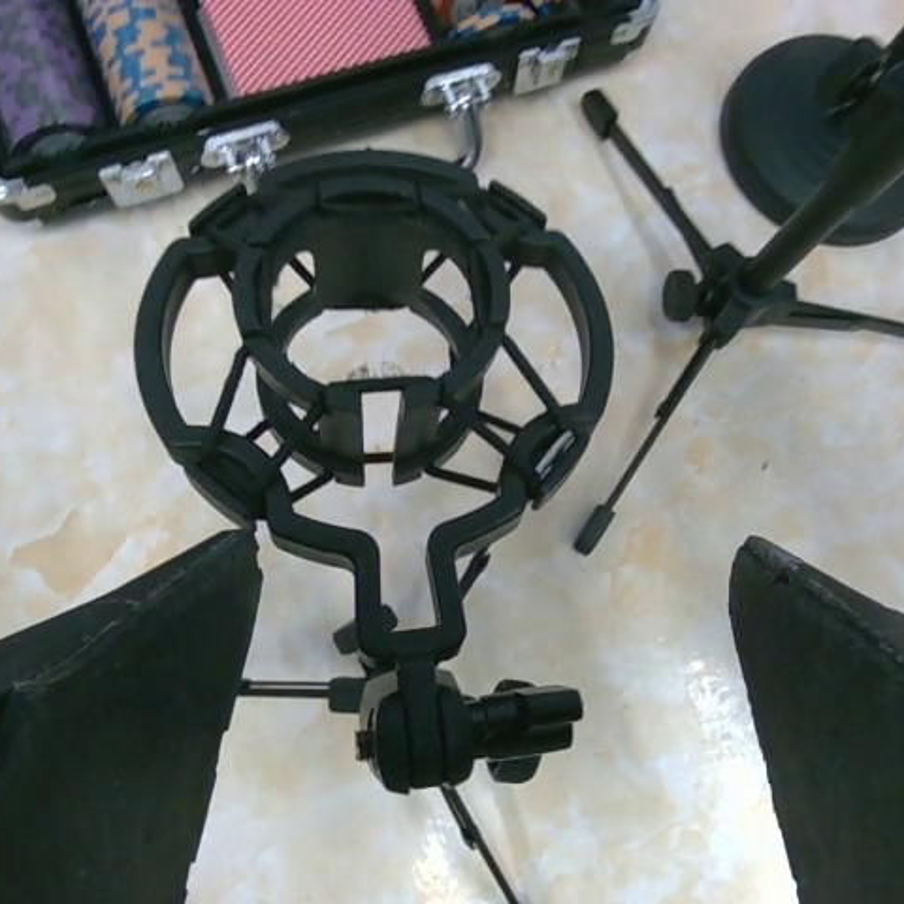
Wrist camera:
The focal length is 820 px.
**Question:** Operator check: the black tripod stand at pixel <891, 104> left or right of TCP?
**Answer:** Compared with the jaws, the black tripod stand at pixel <891, 104> is off to the right.

**Question:** i need the depth for the black tripod stand at pixel <891, 104>
[millimetres]
**Answer:** The range from the camera to the black tripod stand at pixel <891, 104> is 221 mm.

